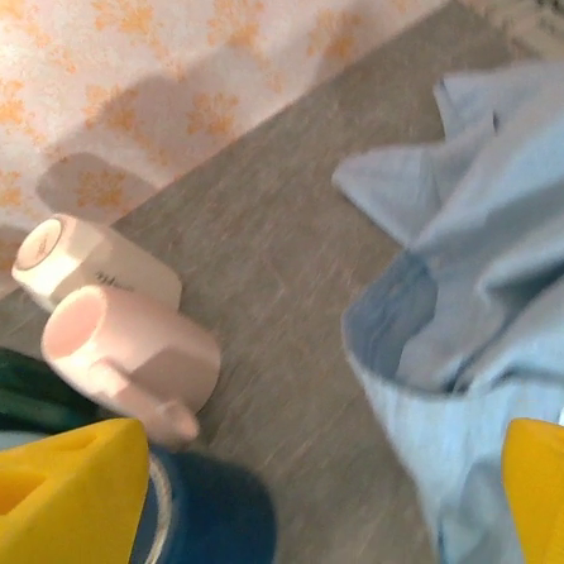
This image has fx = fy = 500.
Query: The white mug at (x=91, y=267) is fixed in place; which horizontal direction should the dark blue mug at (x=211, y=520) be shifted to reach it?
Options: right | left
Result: left
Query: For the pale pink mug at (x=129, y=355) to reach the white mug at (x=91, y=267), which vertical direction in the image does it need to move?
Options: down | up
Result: up
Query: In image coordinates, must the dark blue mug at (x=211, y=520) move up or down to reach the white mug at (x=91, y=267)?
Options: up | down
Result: up
